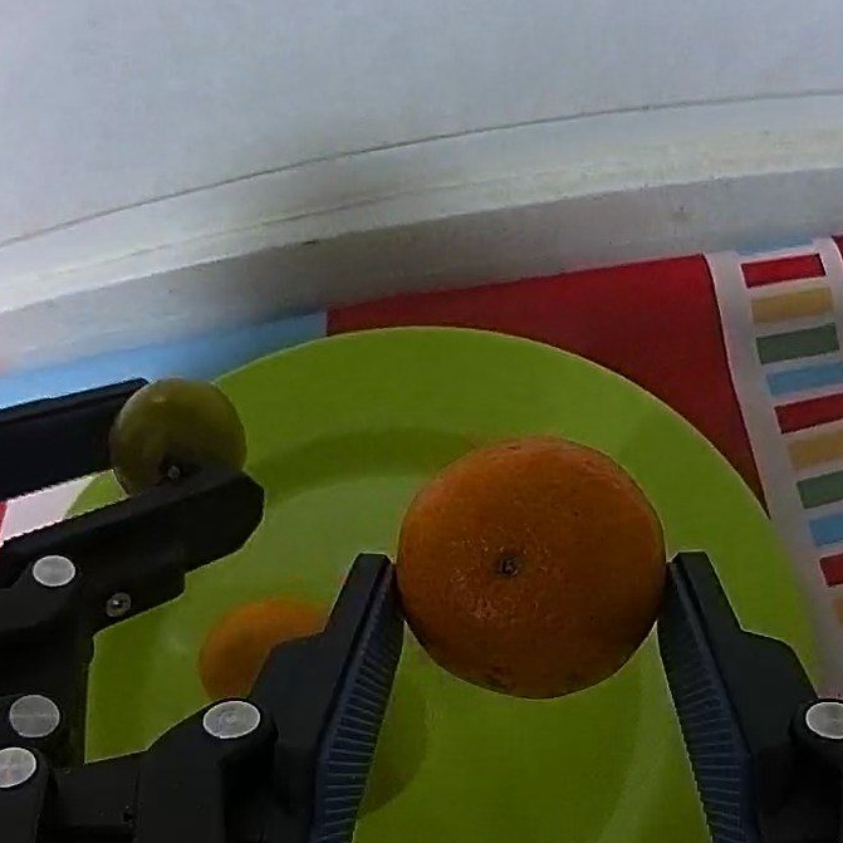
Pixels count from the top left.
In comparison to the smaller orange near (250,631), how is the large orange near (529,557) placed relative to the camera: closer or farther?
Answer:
closer
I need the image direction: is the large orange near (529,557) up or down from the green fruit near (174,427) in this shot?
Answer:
down
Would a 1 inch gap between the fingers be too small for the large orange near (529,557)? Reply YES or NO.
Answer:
YES
